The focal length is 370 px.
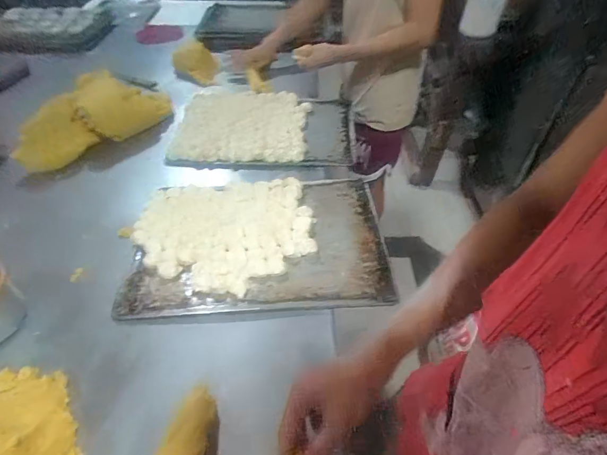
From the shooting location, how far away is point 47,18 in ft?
5.026

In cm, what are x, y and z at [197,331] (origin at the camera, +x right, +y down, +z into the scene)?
(-16.2, 15.9, 57.2)

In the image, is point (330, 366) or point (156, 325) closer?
point (330, 366)

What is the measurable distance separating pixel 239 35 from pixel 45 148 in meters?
0.884

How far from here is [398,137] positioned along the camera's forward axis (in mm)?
1248

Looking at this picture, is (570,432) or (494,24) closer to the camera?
(570,432)

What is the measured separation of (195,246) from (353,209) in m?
0.315

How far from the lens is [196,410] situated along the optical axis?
1.567ft

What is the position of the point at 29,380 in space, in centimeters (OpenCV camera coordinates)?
(-35.6, 19.9, 48.7)

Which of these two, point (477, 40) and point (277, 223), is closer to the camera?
point (277, 223)

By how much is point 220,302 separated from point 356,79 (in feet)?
2.959

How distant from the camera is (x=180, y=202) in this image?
29.80 inches

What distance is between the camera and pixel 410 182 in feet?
6.713

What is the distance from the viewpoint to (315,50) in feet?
3.428

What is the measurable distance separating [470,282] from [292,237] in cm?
36.3

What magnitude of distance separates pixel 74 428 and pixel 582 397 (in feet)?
1.755

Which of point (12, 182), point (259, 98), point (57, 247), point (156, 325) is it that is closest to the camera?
point (156, 325)

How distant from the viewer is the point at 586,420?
0.210m

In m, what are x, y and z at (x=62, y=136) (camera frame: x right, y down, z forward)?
(-0.556, -0.212, 0.866)

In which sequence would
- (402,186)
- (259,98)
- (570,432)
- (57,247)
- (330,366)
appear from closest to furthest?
1. (570,432)
2. (330,366)
3. (57,247)
4. (259,98)
5. (402,186)

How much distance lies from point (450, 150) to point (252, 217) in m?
1.651

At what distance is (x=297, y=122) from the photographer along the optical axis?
0.984 metres

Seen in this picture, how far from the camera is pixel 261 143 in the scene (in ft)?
2.980
